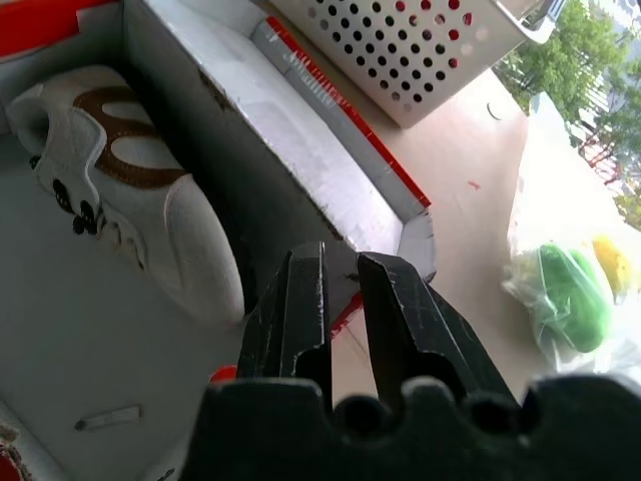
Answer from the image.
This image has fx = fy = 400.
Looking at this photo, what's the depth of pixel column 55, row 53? 7.4 inches
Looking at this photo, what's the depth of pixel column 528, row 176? 16.4 inches
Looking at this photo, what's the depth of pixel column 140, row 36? 8.0 inches
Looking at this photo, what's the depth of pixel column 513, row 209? 15.6 inches
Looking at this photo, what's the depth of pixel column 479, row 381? 2.5 inches
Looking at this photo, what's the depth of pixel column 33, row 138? 7.0 inches
